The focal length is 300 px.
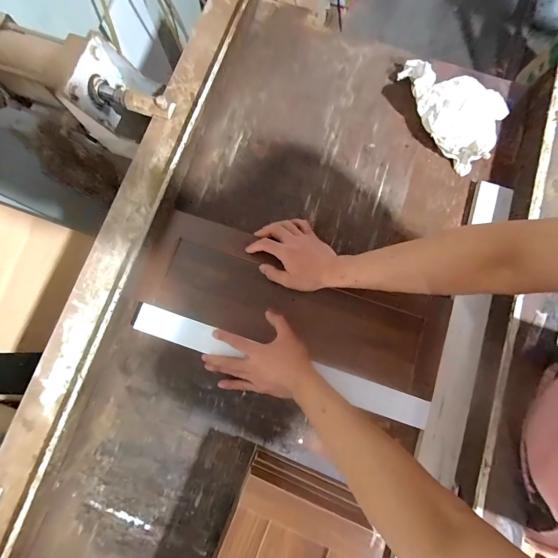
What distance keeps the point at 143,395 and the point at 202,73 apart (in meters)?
0.603

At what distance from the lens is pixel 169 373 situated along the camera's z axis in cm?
50.3

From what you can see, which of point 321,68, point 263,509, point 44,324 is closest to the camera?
point 263,509

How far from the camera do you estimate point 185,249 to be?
0.512 metres

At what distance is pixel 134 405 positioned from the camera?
1.636 feet

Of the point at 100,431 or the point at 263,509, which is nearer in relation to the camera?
the point at 263,509

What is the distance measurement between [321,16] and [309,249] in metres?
1.719

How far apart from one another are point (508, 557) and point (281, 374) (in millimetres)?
283

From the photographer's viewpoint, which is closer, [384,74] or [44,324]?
[384,74]

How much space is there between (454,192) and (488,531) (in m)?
0.535

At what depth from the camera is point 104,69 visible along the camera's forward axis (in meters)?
0.564

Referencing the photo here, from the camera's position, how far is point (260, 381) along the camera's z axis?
46.5cm

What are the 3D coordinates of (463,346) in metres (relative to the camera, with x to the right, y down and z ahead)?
(0.338, 0.123, 0.542)

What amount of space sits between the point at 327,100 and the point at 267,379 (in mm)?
557

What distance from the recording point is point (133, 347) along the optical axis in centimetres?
51.3

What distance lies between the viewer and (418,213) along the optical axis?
571 millimetres

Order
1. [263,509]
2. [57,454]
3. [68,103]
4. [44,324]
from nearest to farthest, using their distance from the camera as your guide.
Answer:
[263,509] < [57,454] < [68,103] < [44,324]

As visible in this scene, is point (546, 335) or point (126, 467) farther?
point (546, 335)

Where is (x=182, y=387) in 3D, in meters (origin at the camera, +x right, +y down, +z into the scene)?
(-0.164, 0.184, 0.501)

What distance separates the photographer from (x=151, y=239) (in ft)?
1.617

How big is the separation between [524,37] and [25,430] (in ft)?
9.108

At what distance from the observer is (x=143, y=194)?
0.524 m

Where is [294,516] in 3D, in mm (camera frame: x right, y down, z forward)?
(19, 305, 379)
